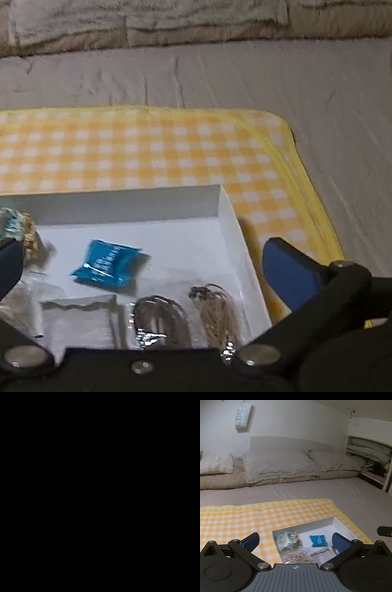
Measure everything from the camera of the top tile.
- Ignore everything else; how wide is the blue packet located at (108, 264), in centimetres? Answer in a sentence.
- The real width of the blue packet located at (108, 264) is roughly 5.7 cm.
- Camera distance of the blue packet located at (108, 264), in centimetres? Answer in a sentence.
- The estimated depth of the blue packet located at (108, 264) from the camera is 39.6 cm.
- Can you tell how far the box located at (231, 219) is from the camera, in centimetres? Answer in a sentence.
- Relative to the camera, the box located at (231, 219) sits at a depth of 42.2 cm.
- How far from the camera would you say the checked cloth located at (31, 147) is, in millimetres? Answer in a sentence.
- From the lens, the checked cloth located at (31, 147) is about 613 mm away.
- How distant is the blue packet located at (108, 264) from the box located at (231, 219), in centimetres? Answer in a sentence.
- A straight line from the box located at (231, 219) to the blue packet located at (108, 264) would be 14.1 cm long.
